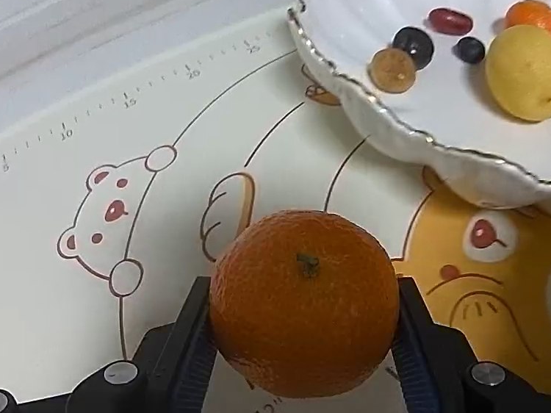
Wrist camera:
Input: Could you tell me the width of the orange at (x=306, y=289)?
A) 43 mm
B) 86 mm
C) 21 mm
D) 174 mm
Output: A)
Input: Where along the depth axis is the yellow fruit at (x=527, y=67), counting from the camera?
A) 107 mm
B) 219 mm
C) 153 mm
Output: B)
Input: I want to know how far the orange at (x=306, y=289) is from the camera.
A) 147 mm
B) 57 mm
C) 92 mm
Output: C)
